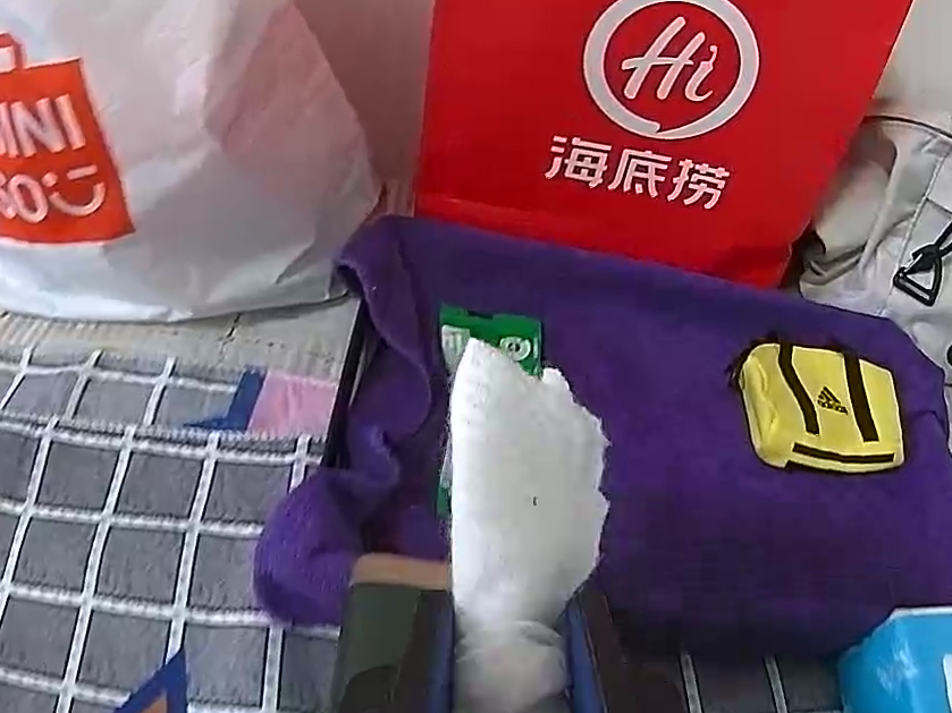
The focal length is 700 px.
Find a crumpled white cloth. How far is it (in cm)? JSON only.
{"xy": [521, 489], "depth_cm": 12.1}
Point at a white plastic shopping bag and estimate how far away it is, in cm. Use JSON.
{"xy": [101, 47], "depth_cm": 18.9}
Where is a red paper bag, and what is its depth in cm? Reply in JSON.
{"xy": [668, 47], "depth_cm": 28.5}
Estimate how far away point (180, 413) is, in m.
0.308
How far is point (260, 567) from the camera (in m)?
0.248
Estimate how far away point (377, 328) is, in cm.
32.8
